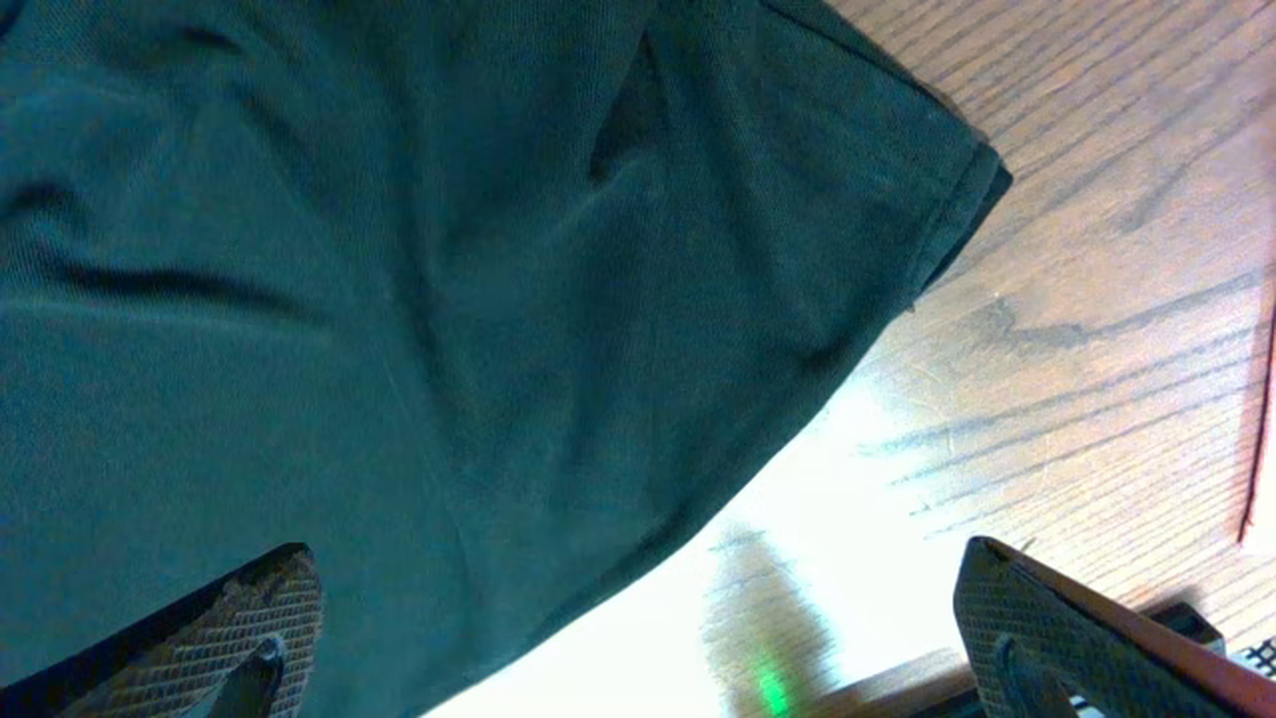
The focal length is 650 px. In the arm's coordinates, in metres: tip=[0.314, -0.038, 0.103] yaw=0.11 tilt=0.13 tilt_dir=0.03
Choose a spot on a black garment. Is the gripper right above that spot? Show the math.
Black garment: at (463, 262)
Spot straight below the gripper: (586, 310)
Gap right in the image ≈ -0.035 m
Gap up in the image ≈ 0.017 m
Image right, in the arm's axes = (cos(yaw), sin(yaw)) = (cos(0.11), sin(0.11)) = (0.994, 0.110)
Image up, in the arm's axes = (-sin(yaw), cos(yaw)) = (-0.110, 0.994)
Move = gap right × image right + gap up × image up = -0.035 × (0.994, 0.110) + 0.017 × (-0.110, 0.994) = (-0.037, 0.013) m
New position = tip + move = (0.314, -0.038) + (-0.037, 0.013) = (0.277, -0.025) m
Distance to move = √((-0.037)² + 0.013²) = 0.039 m
Lined up (within 0.02 m)? 0.039 ≥ 0.02, so no
